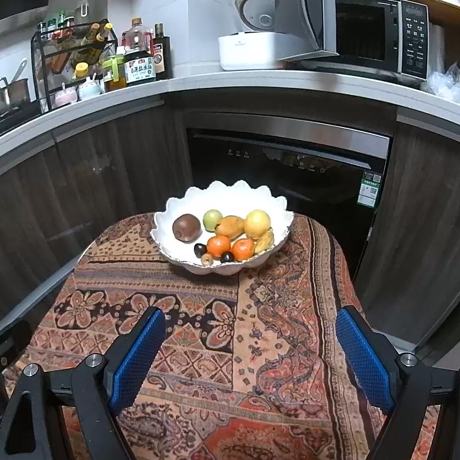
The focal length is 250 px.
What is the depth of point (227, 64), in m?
0.76
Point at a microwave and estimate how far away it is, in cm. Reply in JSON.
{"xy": [350, 40], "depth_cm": 50.1}
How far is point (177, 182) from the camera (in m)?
0.83
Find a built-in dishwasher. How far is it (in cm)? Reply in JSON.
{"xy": [328, 170], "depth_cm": 55.7}
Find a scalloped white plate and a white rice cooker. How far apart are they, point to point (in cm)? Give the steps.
Scalloped white plate: pixel (236, 200), depth ≈ 59.3 cm
White rice cooker: pixel (250, 49), depth ≈ 67.3 cm
Difference across the image ≈ 56.4 cm
Depth difference = 67.3 - 59.3 = 8.0 cm
Distance = √(difference across the image² + depth difference²) = √(56.4² + 8.0²) = 57.0 cm
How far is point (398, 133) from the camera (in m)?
0.41
